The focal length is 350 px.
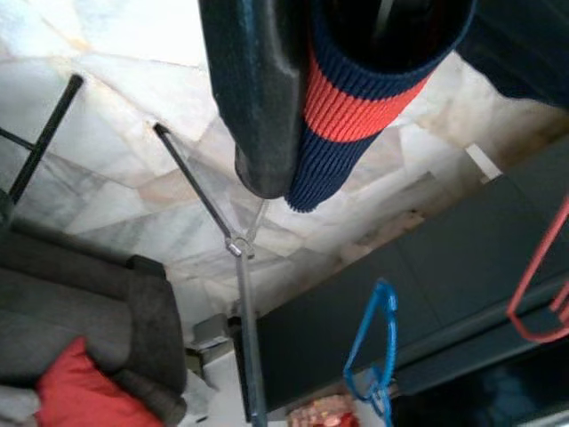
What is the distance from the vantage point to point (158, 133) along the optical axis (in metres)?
0.85

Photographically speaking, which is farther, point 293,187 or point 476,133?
point 476,133

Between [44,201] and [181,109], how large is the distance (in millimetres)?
450

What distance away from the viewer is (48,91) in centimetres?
76.4

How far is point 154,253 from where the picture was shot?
3.912ft

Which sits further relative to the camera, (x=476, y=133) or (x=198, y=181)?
(x=476, y=133)

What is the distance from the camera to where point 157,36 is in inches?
28.82

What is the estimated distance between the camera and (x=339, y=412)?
3.704 feet

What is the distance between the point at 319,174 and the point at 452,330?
0.98 metres

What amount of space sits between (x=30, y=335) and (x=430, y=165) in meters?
1.21

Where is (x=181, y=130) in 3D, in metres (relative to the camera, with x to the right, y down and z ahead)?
(-0.253, -0.217, 0.891)

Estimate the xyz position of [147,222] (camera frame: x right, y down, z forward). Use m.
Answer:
(-0.413, 0.018, 1.080)

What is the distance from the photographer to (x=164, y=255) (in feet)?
3.98

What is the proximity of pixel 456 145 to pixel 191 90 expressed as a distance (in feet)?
2.73

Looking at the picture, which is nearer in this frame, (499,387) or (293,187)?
(293,187)

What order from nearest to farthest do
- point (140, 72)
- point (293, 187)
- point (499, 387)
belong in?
point (293, 187)
point (140, 72)
point (499, 387)

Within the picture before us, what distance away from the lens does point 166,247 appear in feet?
3.89

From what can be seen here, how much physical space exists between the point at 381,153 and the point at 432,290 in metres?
0.43

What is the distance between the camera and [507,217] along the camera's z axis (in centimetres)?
92.1

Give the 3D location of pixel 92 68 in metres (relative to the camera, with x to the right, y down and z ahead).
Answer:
(-0.405, -0.314, 0.750)

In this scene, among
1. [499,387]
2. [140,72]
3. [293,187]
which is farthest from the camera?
[499,387]

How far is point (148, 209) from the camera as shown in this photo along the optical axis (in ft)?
3.42

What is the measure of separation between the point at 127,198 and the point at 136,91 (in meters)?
0.32
